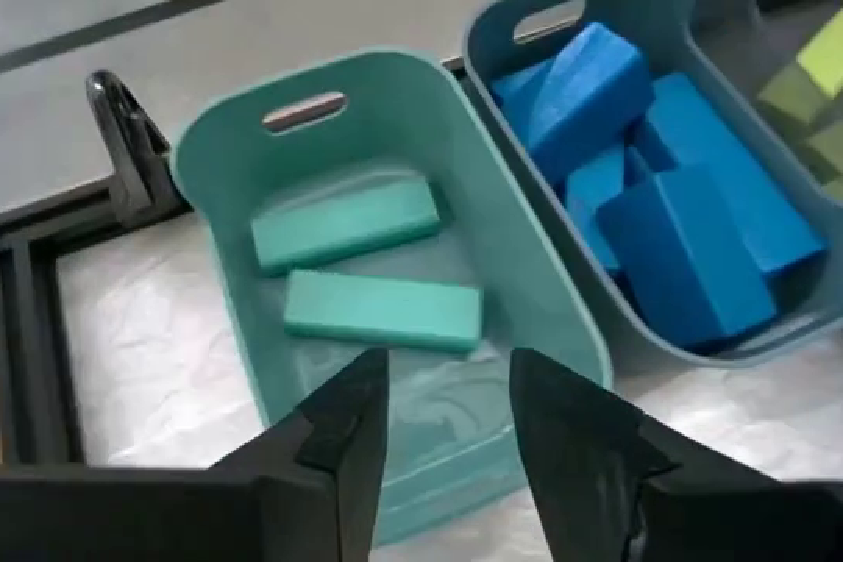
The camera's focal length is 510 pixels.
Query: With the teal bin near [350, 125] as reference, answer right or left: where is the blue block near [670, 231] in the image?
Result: right
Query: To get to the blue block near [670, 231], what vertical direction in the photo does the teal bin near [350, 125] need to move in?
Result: down
